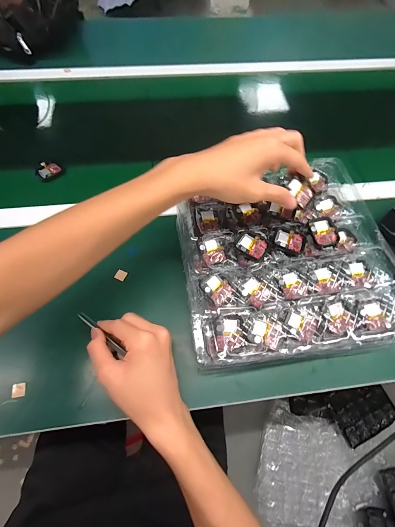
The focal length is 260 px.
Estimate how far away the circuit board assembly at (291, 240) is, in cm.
36.0
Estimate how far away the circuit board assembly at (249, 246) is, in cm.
35.4
